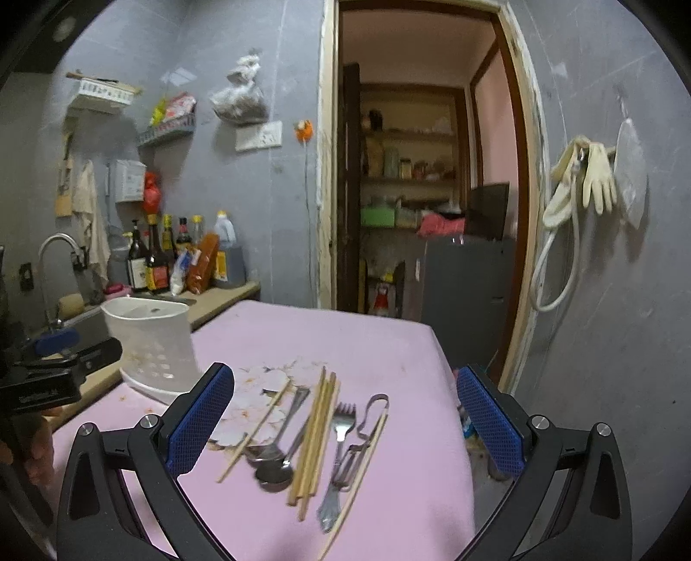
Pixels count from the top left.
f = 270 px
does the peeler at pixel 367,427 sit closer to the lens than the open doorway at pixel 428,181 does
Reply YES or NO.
YES
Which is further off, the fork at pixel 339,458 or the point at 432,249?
the point at 432,249
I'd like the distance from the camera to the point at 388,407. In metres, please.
~0.306 metres
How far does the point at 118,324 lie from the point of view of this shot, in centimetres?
~25.5 centimetres
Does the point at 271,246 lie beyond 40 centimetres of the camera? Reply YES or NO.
YES
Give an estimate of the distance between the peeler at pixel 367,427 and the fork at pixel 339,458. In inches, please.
~2.2 inches
